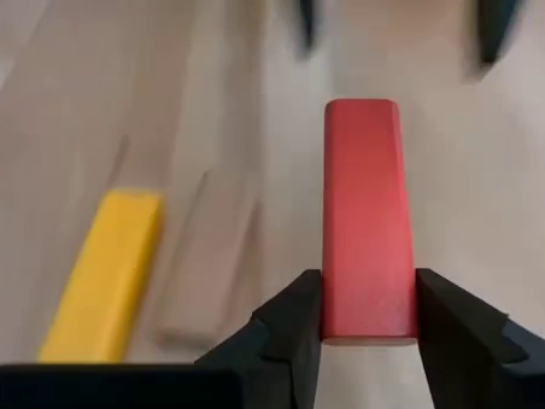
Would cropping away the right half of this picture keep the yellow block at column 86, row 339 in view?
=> yes
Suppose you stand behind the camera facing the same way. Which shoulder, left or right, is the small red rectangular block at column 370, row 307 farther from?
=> left
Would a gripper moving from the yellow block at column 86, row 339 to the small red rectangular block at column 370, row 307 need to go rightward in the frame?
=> yes
